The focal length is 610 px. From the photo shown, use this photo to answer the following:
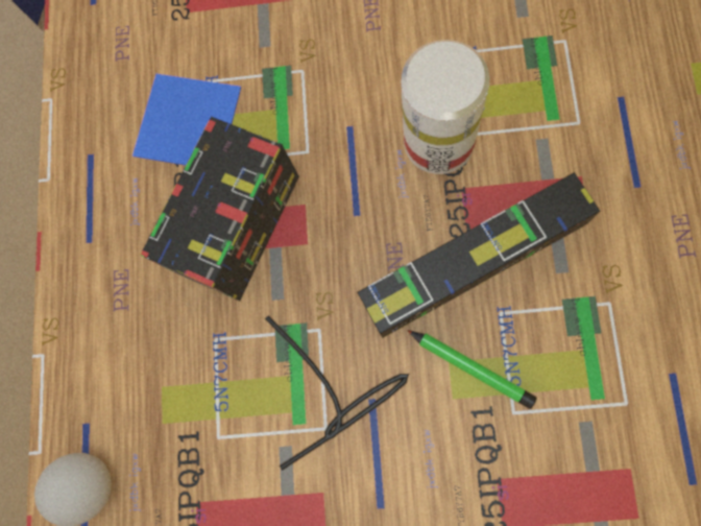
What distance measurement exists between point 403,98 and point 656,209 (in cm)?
25.5

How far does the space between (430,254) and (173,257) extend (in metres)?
0.207

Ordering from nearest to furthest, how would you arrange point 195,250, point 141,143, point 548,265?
1. point 195,250
2. point 548,265
3. point 141,143

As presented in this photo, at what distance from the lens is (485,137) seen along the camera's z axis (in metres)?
0.565

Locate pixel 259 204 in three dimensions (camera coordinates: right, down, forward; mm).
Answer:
(-75, -49, 505)

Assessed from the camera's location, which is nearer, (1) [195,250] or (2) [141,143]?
(1) [195,250]

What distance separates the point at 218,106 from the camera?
0.597 metres

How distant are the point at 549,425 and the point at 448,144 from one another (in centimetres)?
24.9

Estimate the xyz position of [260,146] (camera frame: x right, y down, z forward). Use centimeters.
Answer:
(-7.4, -9.5, 50.1)

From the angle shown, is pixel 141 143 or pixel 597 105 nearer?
pixel 597 105

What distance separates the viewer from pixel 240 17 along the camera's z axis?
24.36 inches

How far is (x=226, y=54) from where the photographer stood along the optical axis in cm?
61.1

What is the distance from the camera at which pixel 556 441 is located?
0.503 meters

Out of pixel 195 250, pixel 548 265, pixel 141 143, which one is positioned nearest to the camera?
pixel 195 250

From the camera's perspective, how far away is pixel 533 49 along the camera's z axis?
0.579m

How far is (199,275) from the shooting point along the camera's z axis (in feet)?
1.585

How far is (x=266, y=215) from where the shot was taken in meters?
0.532

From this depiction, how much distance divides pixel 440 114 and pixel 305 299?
20.7 cm

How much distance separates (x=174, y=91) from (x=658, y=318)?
0.498 meters

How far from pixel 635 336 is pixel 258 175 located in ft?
1.139

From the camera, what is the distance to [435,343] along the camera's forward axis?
1.700 ft

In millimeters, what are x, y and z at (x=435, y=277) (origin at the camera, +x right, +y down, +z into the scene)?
(70, 12, 499)
